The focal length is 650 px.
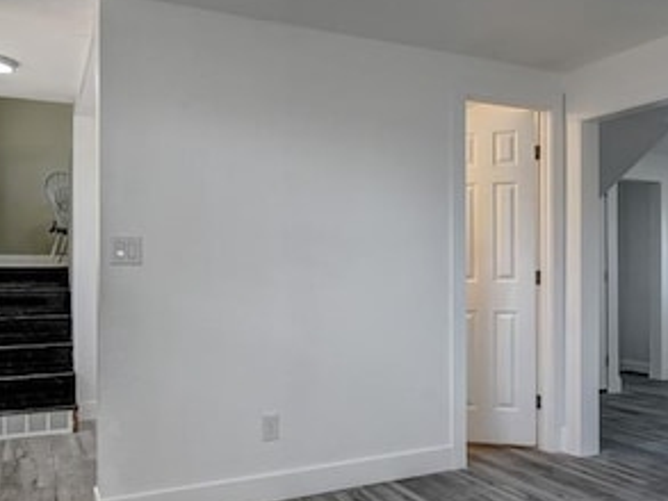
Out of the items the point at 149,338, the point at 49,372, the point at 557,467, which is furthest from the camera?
the point at 49,372

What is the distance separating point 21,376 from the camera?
4.63 metres

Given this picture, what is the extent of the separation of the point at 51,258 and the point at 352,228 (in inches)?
182

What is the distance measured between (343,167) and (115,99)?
113cm

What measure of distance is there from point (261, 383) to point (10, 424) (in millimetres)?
2291

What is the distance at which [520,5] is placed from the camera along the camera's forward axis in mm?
2968

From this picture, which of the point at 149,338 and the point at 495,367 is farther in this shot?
the point at 495,367

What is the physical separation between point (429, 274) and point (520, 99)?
123 centimetres

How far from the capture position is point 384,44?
3.54 metres

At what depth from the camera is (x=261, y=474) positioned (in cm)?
317

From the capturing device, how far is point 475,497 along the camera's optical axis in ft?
10.3

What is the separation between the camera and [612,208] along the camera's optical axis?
6.69m

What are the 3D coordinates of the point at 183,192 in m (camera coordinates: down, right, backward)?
(-0.27, -0.69, -3.10)

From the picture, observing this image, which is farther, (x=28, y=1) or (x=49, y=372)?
(x=49, y=372)

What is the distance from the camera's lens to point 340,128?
343cm

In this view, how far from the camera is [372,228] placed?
3.49 meters

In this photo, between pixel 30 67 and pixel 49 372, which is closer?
pixel 30 67

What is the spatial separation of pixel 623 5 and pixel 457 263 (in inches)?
60.5

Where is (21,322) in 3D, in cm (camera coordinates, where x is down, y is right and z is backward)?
(54, -229, -500)

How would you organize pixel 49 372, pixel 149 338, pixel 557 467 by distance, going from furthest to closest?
1. pixel 49 372
2. pixel 557 467
3. pixel 149 338

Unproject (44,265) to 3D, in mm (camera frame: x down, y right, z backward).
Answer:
(150, -2708, -6379)

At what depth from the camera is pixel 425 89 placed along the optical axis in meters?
3.64

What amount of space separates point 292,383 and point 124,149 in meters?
1.36
